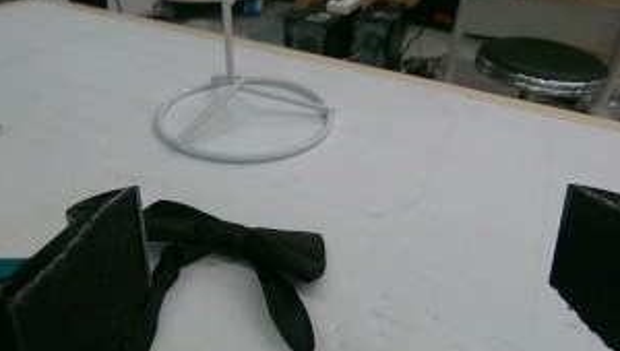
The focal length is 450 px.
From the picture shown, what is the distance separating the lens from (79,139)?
32.1 cm

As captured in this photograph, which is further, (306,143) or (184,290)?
(306,143)

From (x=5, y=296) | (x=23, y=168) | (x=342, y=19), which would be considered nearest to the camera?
(x=5, y=296)

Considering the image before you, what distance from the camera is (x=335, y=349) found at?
0.190 metres

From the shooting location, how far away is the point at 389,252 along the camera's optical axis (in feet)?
0.793

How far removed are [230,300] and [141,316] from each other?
0.040 m

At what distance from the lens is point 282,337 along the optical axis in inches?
7.64

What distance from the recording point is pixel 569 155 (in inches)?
13.28

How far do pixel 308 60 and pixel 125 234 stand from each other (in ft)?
1.365

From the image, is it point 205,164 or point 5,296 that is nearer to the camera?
point 5,296

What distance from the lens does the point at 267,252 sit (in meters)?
0.211

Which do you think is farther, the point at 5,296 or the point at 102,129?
the point at 102,129

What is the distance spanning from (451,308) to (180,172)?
7.27 inches

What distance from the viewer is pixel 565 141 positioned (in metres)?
0.355

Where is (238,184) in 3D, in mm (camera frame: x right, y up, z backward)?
(-46, -6, -286)

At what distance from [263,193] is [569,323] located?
176mm

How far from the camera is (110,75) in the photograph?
41.6 cm

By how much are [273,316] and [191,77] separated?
289mm

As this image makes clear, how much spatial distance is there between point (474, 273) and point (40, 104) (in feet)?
1.144

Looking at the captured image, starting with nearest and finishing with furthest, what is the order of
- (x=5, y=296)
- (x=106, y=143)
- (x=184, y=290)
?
(x=5, y=296) → (x=184, y=290) → (x=106, y=143)

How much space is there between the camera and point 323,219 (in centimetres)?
26.2

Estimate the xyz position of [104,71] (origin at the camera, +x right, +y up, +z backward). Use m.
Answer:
(-0.194, 0.098, -0.421)

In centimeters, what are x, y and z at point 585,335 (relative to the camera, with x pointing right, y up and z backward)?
(12.6, -7.3, -20.3)
